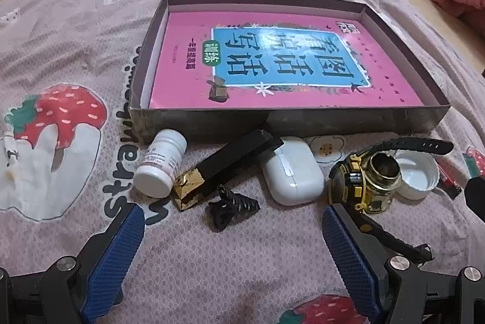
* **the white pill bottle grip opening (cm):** 2.5
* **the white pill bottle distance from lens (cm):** 17.2
